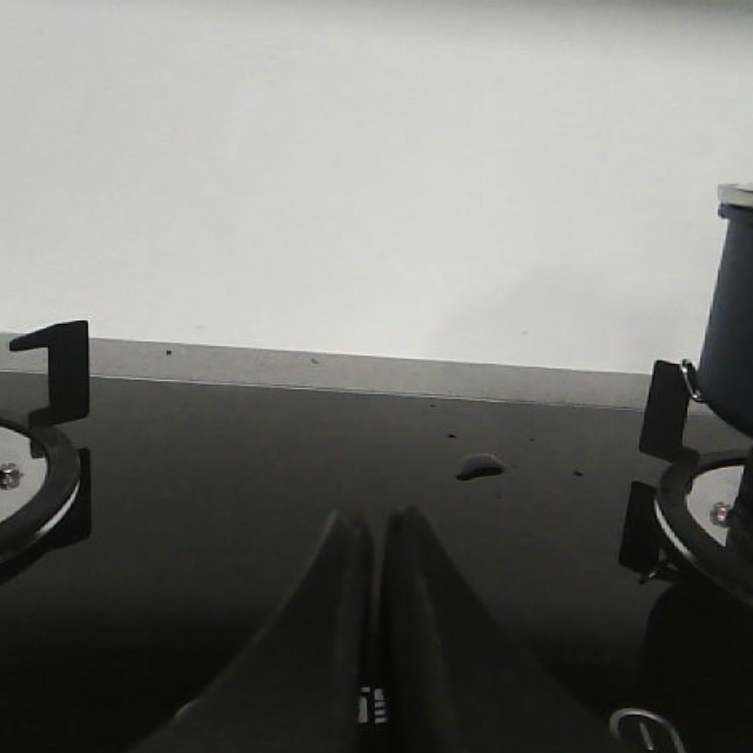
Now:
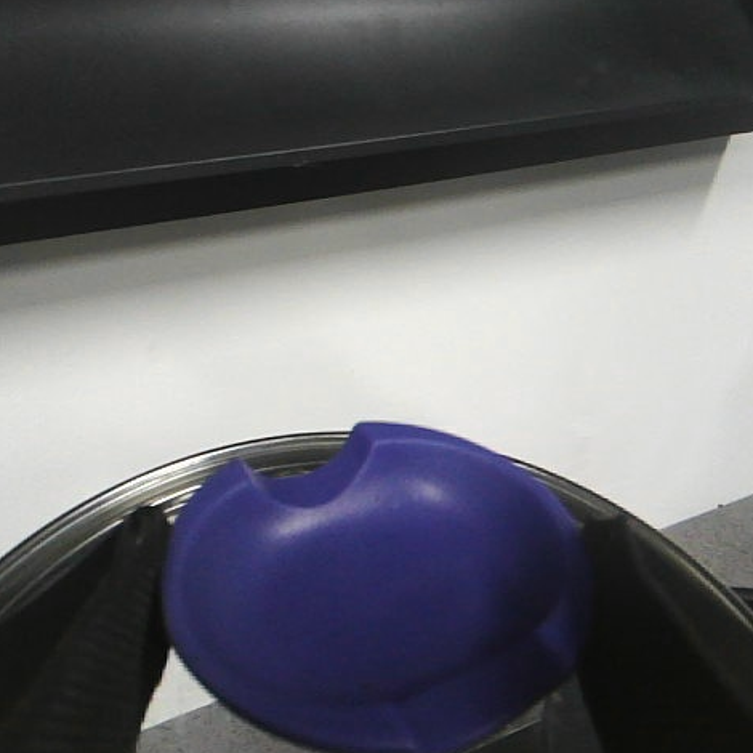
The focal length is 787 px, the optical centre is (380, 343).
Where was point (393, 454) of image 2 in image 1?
out of view
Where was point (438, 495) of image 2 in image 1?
out of view
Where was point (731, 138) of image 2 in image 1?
out of view
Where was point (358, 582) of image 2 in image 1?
out of view
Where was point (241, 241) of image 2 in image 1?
out of view
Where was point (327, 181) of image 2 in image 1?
out of view
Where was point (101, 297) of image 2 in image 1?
out of view
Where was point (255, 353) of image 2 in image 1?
[528, 62]
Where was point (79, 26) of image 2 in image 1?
out of view
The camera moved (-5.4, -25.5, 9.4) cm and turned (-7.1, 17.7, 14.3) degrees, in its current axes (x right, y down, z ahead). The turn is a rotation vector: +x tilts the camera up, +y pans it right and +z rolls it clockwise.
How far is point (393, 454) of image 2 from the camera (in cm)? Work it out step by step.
In image 1: out of view, so can't triangulate
Depth by eye ≈ 13.0 cm
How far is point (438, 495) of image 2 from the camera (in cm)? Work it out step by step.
In image 1: out of view, so can't triangulate
Depth by eye ≈ 12.7 cm
